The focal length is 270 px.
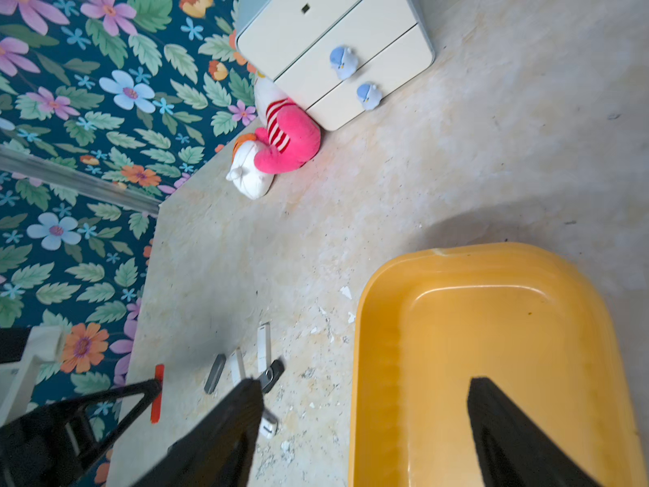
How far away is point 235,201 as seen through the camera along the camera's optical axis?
1.908 ft

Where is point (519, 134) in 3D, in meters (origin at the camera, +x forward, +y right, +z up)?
(0.234, 0.183, 0.094)

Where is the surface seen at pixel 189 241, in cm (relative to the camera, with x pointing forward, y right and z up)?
(68.8, -31.5, 0.6)

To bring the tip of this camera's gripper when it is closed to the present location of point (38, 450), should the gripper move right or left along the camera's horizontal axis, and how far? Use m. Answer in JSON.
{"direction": "left", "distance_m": 0.238}

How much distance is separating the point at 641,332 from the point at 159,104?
79.5 cm

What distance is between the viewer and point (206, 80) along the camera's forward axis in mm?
580

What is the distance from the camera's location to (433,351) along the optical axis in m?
0.239

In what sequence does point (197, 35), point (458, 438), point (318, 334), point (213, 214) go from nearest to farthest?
1. point (458, 438)
2. point (318, 334)
3. point (197, 35)
4. point (213, 214)

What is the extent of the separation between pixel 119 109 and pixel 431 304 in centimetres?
72.5

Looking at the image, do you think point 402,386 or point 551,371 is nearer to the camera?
point 551,371

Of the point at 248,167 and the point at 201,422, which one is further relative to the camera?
the point at 248,167

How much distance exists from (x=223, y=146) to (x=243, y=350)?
0.499 meters

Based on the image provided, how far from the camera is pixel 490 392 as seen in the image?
0.257 feet

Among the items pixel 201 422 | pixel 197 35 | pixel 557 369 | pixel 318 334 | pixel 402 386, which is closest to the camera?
pixel 201 422

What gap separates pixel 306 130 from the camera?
37.7 cm

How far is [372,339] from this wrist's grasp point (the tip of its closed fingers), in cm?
14.4

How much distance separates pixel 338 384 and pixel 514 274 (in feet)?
0.679

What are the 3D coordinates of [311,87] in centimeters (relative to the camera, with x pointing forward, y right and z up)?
(34.1, -1.4, 18.2)

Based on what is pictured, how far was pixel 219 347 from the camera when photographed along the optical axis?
0.478 m

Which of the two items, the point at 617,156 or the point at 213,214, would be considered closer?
the point at 617,156

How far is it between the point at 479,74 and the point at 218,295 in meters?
0.506

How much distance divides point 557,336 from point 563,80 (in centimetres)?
20.9

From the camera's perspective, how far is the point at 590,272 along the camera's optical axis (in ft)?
0.586

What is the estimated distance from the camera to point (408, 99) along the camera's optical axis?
0.334 metres

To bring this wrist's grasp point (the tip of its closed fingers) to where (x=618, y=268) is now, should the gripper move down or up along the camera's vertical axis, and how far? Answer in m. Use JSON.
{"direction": "up", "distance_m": 0.032}

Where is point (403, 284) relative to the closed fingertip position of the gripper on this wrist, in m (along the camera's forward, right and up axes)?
(0.153, 0.063, 0.013)

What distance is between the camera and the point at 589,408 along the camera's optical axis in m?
0.163
